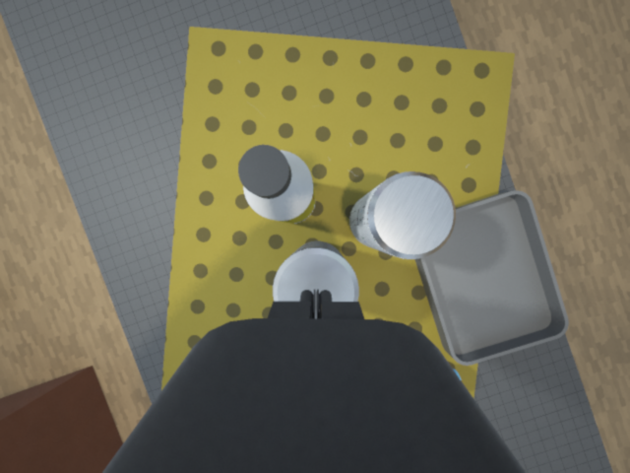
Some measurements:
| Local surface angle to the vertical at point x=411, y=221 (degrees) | 90° |
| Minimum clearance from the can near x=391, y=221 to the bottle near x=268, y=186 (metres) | 0.045 m |
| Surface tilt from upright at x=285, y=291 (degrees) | 90° |
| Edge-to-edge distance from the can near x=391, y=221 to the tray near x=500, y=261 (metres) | 0.008 m |
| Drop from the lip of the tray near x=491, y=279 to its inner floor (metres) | 0.017 m |
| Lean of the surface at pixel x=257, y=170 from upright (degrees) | 90° |
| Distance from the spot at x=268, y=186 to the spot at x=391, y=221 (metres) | 0.094 m |
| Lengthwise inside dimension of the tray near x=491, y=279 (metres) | 0.169 m |
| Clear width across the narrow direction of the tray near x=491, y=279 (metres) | 0.130 m |
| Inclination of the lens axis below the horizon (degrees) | 88° |
